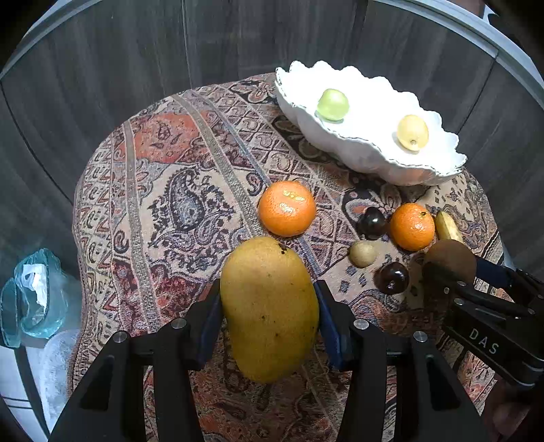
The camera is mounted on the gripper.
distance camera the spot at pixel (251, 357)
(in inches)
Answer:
about 3.3 in
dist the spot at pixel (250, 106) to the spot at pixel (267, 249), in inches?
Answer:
about 10.6 in
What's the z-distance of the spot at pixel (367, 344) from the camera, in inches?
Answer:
about 2.4 in
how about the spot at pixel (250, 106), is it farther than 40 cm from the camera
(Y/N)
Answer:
N
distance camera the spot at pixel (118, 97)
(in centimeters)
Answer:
about 26.6 cm
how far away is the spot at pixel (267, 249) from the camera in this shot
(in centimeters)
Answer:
about 10.0 cm
